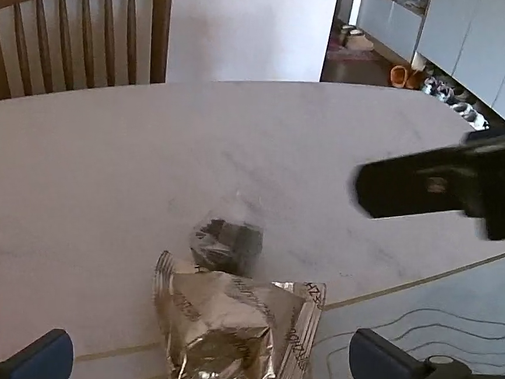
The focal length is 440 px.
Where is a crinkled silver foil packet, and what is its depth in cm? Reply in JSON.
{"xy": [231, 330], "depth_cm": 19.6}
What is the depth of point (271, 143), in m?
0.381
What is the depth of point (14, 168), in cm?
33.2
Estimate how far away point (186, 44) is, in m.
1.085
